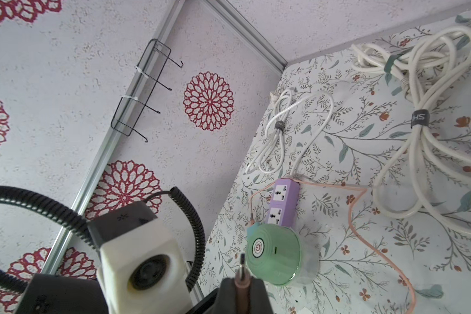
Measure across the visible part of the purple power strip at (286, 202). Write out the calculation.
Actual size ~ 5.6 cm
Edge pixels: (271, 199), (296, 205)
Apparent size = sqrt((296 - 271)**2 + (205 - 199)**2) = 26 px
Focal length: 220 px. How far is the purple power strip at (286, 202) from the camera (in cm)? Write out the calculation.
Depth = focal length * actual size / apparent size = 220 * 5.6 / 26 = 47.4 cm
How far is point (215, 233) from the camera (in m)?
0.690
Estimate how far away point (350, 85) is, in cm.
47.3
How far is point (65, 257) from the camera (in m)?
0.595
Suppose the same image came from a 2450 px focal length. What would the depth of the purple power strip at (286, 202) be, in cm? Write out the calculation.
Depth = focal length * actual size / apparent size = 2450 * 5.6 / 26 = 527.7 cm
